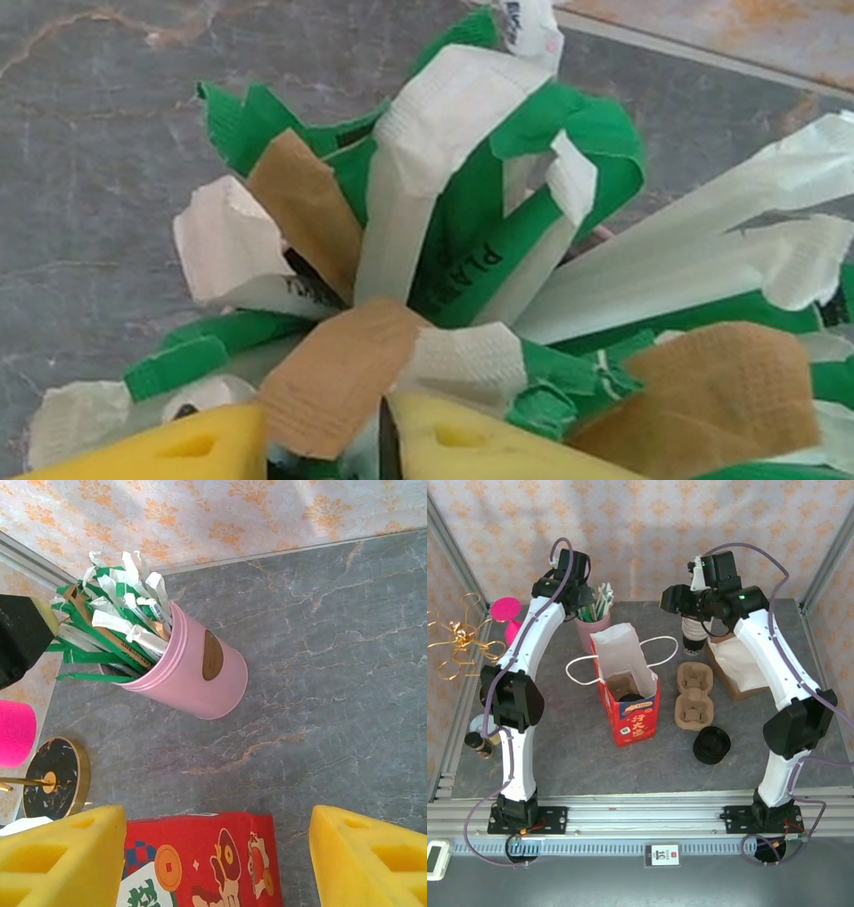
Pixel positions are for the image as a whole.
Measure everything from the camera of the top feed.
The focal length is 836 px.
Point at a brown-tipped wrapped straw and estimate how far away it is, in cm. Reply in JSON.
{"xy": [342, 373], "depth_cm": 10.0}
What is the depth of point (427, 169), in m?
0.118
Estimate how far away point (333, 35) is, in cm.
35.9
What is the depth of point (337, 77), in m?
0.353
